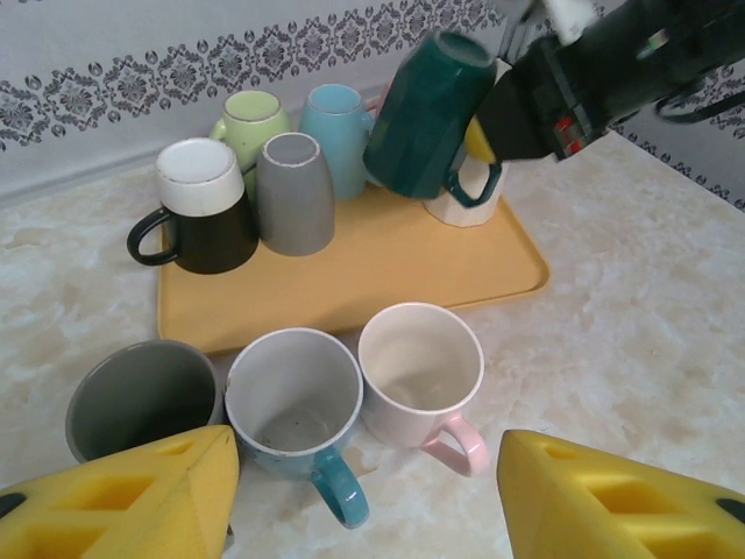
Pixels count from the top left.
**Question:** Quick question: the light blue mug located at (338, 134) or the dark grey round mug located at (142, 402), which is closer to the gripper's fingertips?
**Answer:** The dark grey round mug.

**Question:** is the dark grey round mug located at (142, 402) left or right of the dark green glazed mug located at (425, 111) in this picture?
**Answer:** Left.

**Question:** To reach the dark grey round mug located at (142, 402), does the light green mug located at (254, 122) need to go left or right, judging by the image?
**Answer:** Left.

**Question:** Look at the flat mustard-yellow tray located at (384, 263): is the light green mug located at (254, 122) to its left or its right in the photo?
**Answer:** Left.

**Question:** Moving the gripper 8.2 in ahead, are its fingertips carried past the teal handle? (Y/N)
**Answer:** Y.

